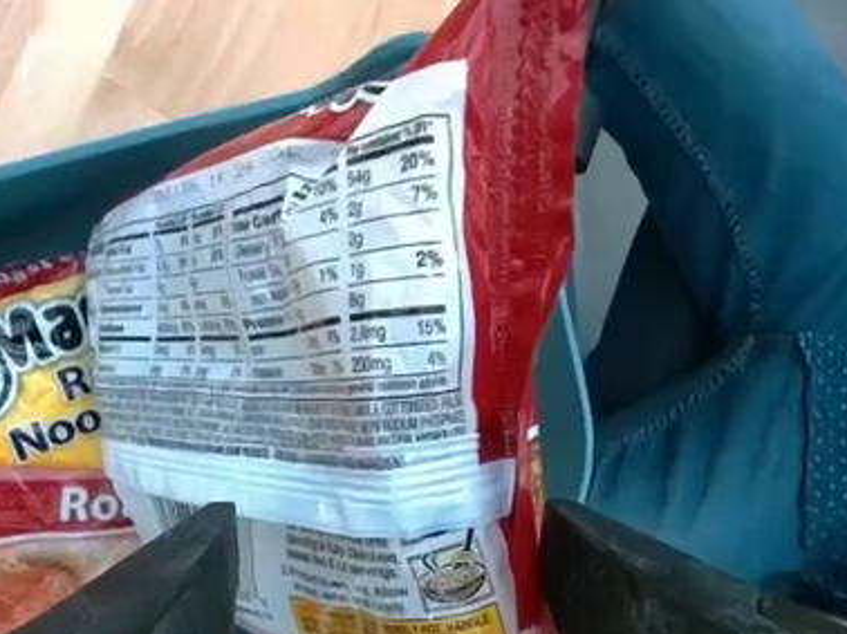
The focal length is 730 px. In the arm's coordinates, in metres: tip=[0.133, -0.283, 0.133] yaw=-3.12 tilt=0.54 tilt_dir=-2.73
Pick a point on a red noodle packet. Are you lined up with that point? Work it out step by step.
Red noodle packet: at (339, 381)
Going straight down, the gripper lands at: (389, 536)
Gap right in the image ≈ -0.008 m
Gap up in the image ≈ 0.024 m
Image right, in the arm's axes = (cos(yaw), sin(yaw)) = (cos(-3.12), sin(-3.12)) = (-1.000, -0.022)
Image up, in the arm's axes = (-sin(yaw), cos(yaw)) = (0.022, -1.000)
Move = gap right * image right + gap up * image up = -0.008 * (-1.000, -0.022) + 0.024 * (0.022, -1.000) = (0.009, -0.024) m
Target = tip + move = (0.133, -0.283) + (0.009, -0.024) = (0.142, -0.307) m
Distance to move = sqrt(0.009^2 + (-0.024)^2) = 0.026 m
Lined up (within 0.02 m)? 0.026 >= 0.02, so no
